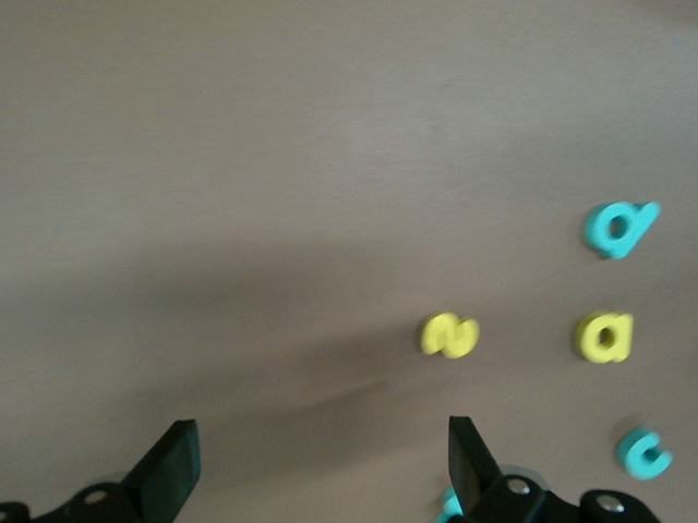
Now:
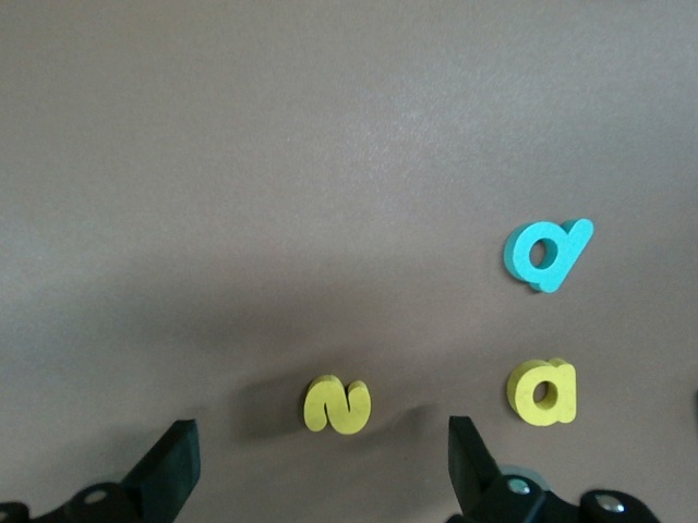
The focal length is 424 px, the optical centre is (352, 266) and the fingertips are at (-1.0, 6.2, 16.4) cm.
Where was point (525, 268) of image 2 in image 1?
[600, 238]
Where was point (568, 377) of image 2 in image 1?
[627, 325]
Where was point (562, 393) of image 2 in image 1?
[619, 338]
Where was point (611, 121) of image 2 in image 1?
[680, 124]
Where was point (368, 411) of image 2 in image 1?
[474, 340]
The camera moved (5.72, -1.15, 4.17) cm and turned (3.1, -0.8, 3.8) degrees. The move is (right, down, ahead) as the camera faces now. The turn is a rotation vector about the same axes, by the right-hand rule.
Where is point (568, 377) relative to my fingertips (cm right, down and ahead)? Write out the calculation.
Same point in image 1: (627, 325)
Lens distortion: small
With the camera's turn undone = (627, 325) rotated by (-3.1, 0.8, -3.8) degrees = (642, 330)
Shift in x = 642 - 568 = 74 px
Pixels from centre = 642 - 352 = 290 px
Depth = (focal length * move right - pixels from centre * move ahead) / shift = (424 * 5.72 - 290 * 4.17) / 74 = (2425.28 - 1209.3) / 74 = 1215.98 / 74 = 16.4 cm
Right of the camera = (x - centre x) * depth / focal length = (568 - 352) * 16.4 / 424 = 8.4 cm
Down from the camera = (y - centre y) * depth / focal length = (377 - 266) * 16.4 / 424 = 4.3 cm
Offset = (right, down, depth) - fingertips = (8.4, 4.3, 16.4) - (-1.0, 6.2, 16.4) = (9.4, -1.9, 0.0) cm
Between the fingers? no
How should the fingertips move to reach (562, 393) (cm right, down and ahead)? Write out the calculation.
Same point in image 1: (619, 338)
Lens distortion: small
With the camera's turn undone = (619, 338) rotated by (-3.1, 0.8, -3.8) degrees = (635, 344)
Shift in x = 635 - 562 = 73 px
Pixels from centre = 635 - 352 = 283 px
Depth = (focal length * move right - pixels from centre * move ahead) / shift = (424 * 5.72 - 283 * 4.17) / 73 = (2425.28 - 1180.11) / 73 = 1245.17 / 73 = 17.1 cm
Right of the camera = (x - centre x) * depth / focal length = (562 - 352) * 17.1 / 424 = 8.5 cm
Down from the camera = (y - centre y) * depth / focal length = (393 - 266) * 17.1 / 424 = 5.1 cm
Offset = (right, down, depth) - fingertips = (8.5, 5.1, 17.1) - (-1.0, 6.2, 16.4) = (9.5, -1.1, 0.7) cm
Between the fingers? no
